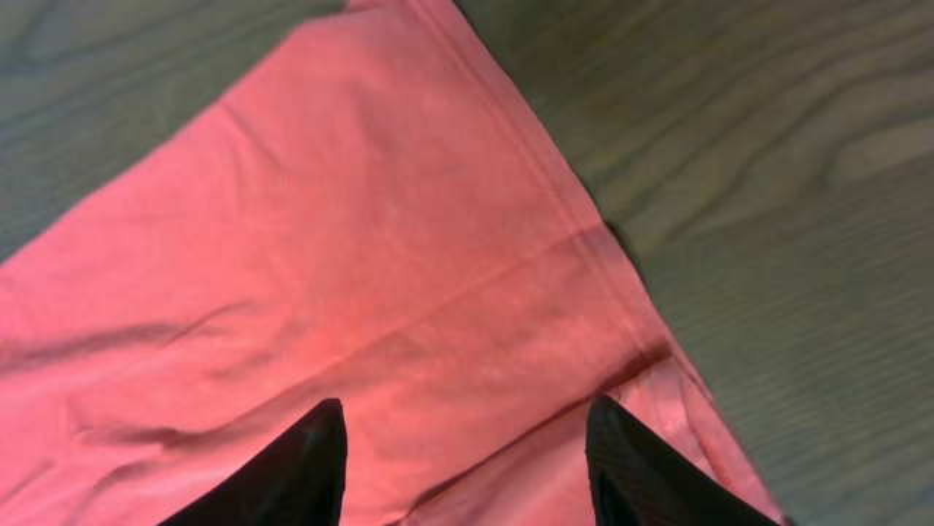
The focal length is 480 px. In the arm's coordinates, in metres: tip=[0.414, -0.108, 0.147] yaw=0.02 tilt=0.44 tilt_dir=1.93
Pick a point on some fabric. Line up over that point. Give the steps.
Fabric: pixel (352, 250)
Going straight down, the gripper lands at: (511, 322)
Gap right in the picture: about -0.089 m
Gap up in the picture: about 0.039 m
Picture right, in the arm's axes = (cos(yaw), sin(yaw)) = (cos(0.02), sin(0.02)) = (1.000, 0.020)
Picture up, in the arm's axes = (-sin(yaw), cos(yaw)) = (-0.020, 1.000)
Move = gap right * picture right + gap up * picture up = -0.089 * (1.000, 0.020) + 0.039 * (-0.020, 1.000) = (-0.090, 0.037) m
New position = tip + move = (0.414, -0.108) + (-0.090, 0.037) = (0.324, -0.071) m
Distance to move = sqrt((-0.090)^2 + 0.037^2) = 0.097 m
Lined up before the move (within 0.02 m)? 0.097 >= 0.02, so no
